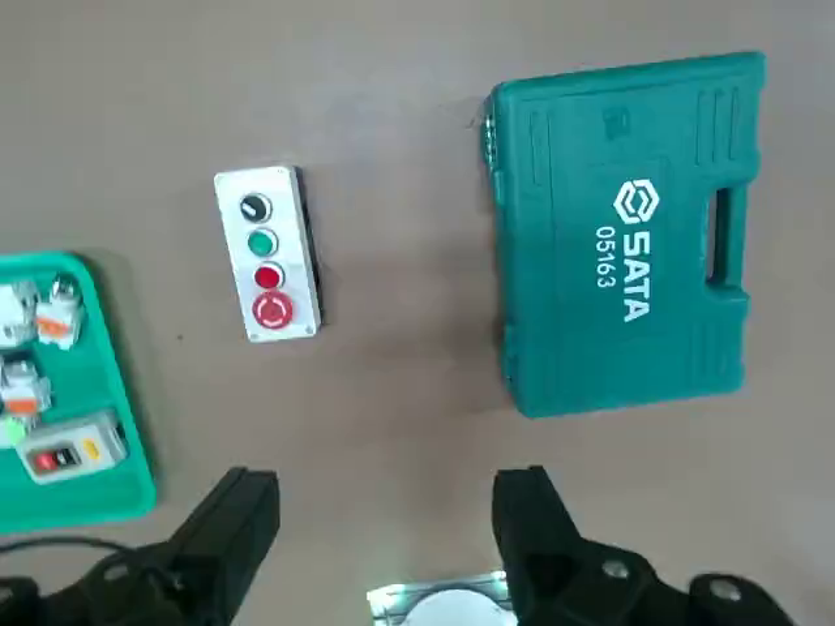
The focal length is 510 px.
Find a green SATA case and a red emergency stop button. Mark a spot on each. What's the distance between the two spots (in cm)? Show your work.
Green SATA case: at (621, 168), depth ≈ 47.7 cm
Red emergency stop button: at (274, 305), depth ≈ 49.5 cm
Offset across the image ≈ 35.8 cm
Depth offset = 49.5 - 47.7 = 1.8 cm
Distance = √(offset across the image² + depth offset²) = √(35.8² + 1.8²) = 35.8 cm
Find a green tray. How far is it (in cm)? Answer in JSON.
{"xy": [85, 374], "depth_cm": 59.4}
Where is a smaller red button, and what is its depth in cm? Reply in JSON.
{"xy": [268, 274], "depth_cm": 48.9}
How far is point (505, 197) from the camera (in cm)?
48.9
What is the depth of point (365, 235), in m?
0.558
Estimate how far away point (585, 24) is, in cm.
50.3
